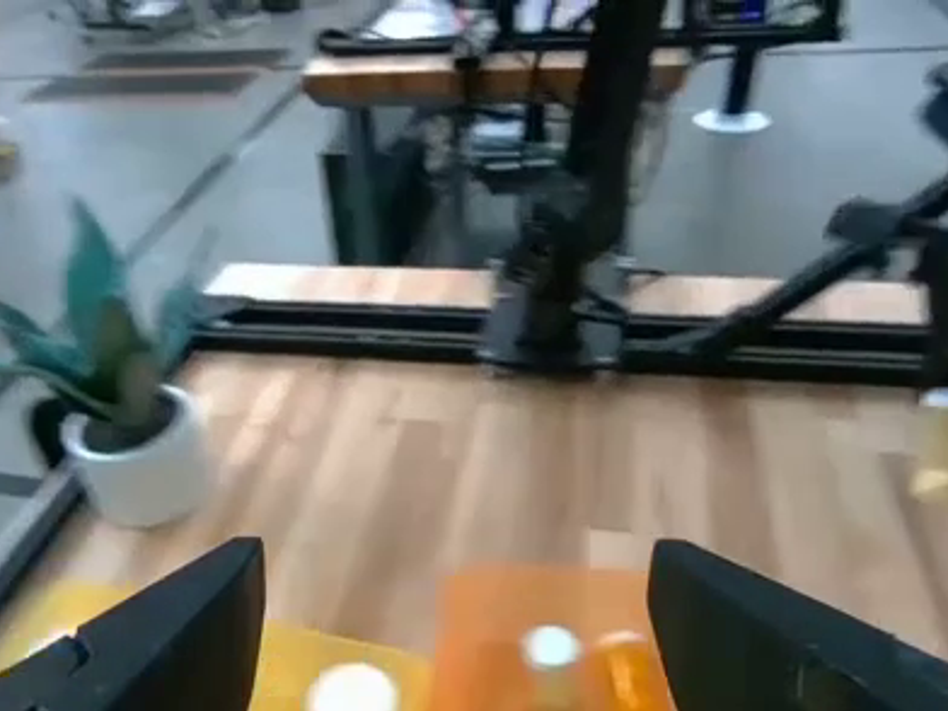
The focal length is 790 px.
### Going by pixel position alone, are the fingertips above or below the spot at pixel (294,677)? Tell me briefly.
In the frame, the fingertips are above the spot at pixel (294,677).

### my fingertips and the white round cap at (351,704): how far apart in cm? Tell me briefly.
Approximately 33.3 cm.

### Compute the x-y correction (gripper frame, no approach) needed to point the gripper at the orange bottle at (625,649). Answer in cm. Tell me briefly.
The gripper should go 12.9 cm right and 23.5 cm down.

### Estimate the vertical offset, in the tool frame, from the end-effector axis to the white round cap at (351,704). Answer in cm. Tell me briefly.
Go 22.0 cm down.

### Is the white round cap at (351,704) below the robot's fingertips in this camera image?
Yes.

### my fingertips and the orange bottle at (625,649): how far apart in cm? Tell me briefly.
Approximately 41.9 cm.

